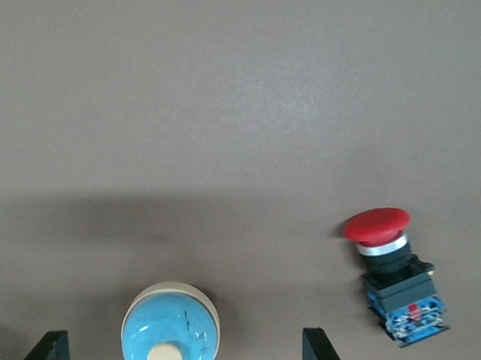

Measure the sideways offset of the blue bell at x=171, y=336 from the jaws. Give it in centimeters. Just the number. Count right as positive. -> -1.1
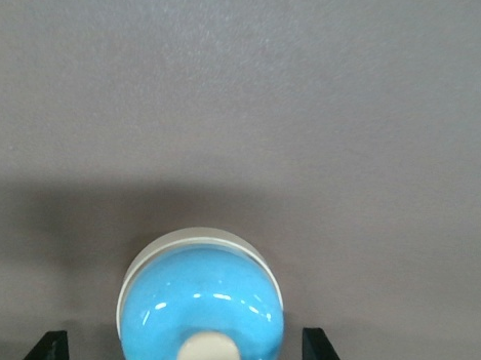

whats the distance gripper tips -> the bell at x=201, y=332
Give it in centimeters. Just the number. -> 4.9
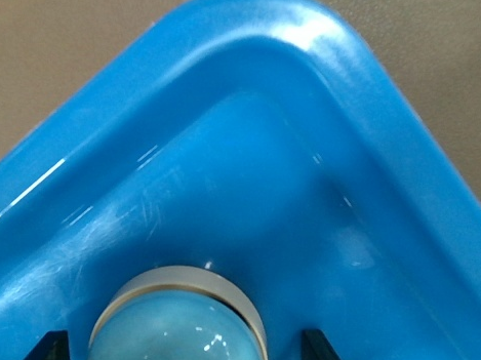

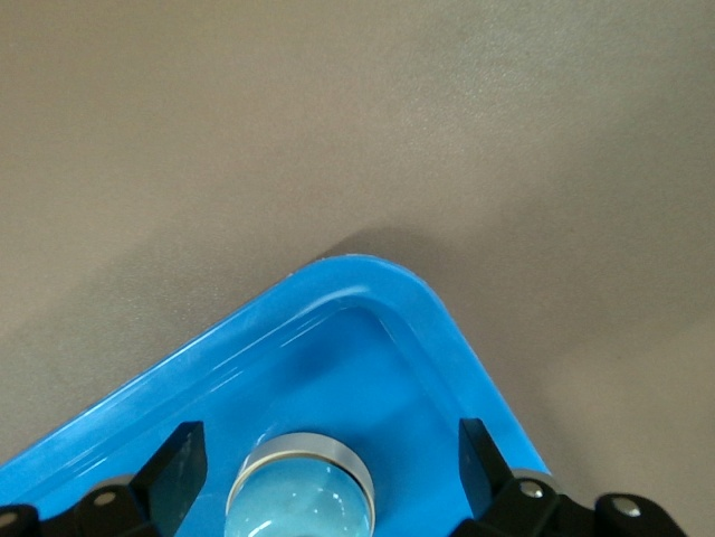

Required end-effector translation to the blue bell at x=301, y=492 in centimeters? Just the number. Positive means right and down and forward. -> -1.1, 2.2, -0.8
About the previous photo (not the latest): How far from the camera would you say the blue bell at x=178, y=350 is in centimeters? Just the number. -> 11.1
